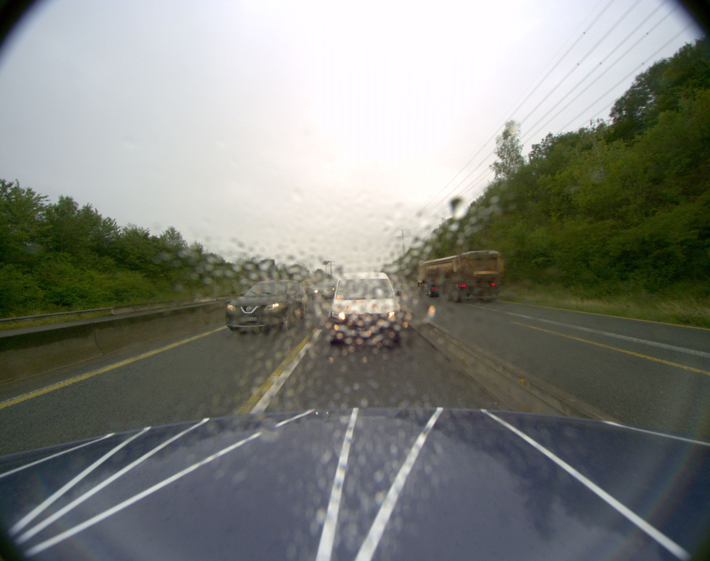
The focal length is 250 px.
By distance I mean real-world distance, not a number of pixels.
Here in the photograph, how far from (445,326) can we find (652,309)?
8098 mm

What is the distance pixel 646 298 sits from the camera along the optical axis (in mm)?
10520

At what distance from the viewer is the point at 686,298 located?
936cm

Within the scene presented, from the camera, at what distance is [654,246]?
37.2 feet

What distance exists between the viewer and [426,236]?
3128 inches

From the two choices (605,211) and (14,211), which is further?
(14,211)

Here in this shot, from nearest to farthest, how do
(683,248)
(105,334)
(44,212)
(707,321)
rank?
(105,334) → (707,321) → (683,248) → (44,212)

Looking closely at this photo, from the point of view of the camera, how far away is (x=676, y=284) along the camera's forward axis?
10.2 meters

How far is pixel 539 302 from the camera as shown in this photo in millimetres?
13276

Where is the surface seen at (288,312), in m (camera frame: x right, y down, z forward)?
(-2.30, 0.97, 8.38)

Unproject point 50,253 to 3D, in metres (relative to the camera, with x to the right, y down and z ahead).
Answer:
(-38.90, -3.82, 31.75)

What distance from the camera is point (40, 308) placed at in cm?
2245

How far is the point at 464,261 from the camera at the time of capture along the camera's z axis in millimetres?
13875

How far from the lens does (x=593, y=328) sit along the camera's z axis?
7.46 metres

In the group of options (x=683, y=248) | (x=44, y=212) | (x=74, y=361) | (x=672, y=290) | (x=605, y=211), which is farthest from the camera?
(x=44, y=212)

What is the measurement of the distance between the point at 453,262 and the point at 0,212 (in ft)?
141

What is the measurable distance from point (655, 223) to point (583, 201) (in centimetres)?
693

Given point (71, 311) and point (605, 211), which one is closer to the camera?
point (605, 211)

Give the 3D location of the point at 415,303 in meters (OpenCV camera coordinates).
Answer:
(3.97, 1.32, 16.65)

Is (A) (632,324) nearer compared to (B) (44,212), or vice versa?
(A) (632,324)

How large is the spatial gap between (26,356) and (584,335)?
12407 millimetres

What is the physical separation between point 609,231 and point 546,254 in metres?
3.55

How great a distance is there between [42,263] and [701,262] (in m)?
52.8
